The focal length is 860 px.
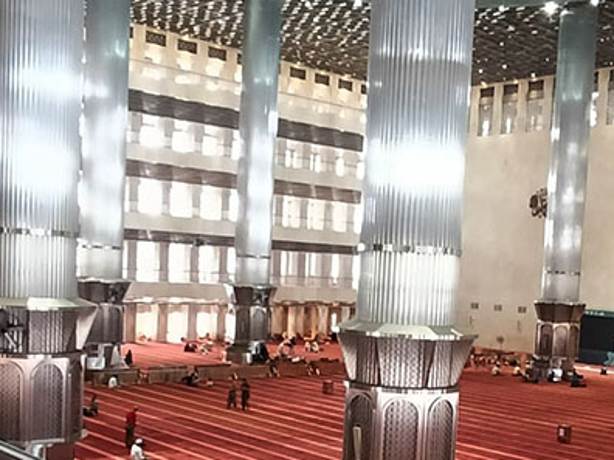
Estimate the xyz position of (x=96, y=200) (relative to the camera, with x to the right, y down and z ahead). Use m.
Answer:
(-3.32, -0.40, 14.41)

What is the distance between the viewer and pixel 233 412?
38.0 feet

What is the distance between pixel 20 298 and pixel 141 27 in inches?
684

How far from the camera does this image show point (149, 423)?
1043cm

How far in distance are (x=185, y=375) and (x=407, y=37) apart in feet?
32.2

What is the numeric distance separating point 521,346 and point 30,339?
63.6ft

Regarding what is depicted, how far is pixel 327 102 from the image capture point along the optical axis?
2758cm

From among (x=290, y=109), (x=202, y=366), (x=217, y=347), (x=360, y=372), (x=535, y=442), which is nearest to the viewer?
(x=360, y=372)

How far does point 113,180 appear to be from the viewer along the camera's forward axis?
14546 mm

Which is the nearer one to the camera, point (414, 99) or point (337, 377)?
point (414, 99)

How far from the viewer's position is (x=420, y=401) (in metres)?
5.99

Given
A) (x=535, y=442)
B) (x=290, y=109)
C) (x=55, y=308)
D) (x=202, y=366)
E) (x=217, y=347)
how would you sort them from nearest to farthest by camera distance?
1. (x=55, y=308)
2. (x=535, y=442)
3. (x=202, y=366)
4. (x=217, y=347)
5. (x=290, y=109)

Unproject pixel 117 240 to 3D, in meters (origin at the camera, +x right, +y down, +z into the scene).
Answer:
(-3.06, 0.25, 14.56)

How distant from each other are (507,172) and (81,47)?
19.4m

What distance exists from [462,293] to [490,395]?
1210 centimetres

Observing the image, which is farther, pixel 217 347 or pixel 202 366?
pixel 217 347

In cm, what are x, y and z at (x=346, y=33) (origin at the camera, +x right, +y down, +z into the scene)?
(108, -475, 2206)

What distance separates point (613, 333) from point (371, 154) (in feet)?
53.4

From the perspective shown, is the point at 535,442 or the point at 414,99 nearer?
the point at 414,99

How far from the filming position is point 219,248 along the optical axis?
25555 mm

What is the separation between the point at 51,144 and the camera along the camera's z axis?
7709 mm

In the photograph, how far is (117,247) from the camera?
1460 centimetres

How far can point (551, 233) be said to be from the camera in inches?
682
